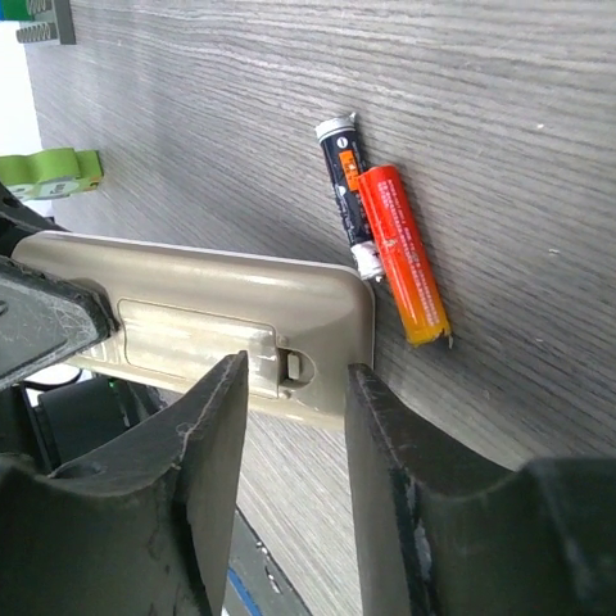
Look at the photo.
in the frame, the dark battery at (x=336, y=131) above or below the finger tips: Above
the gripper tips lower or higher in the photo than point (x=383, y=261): Lower
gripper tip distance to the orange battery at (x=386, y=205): 51 millimetres
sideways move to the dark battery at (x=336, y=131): Right: 11 millimetres
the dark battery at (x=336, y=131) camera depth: 140 millimetres
